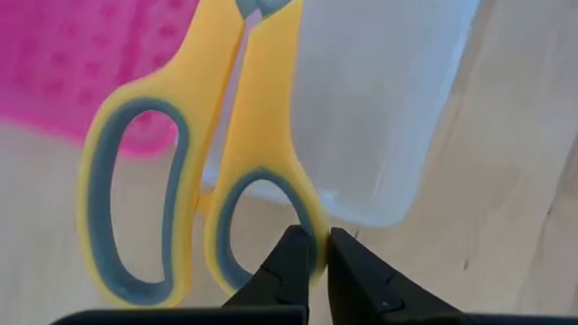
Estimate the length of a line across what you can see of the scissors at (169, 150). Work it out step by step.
Real span ≈ 5.8 cm
Opposite edges: (82, 160), (290, 137)
Span in the image = √((290 − 82)² + (160 − 137)²) = 209 px
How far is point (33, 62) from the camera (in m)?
0.186
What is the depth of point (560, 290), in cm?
25.9
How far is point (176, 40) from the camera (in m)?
0.197
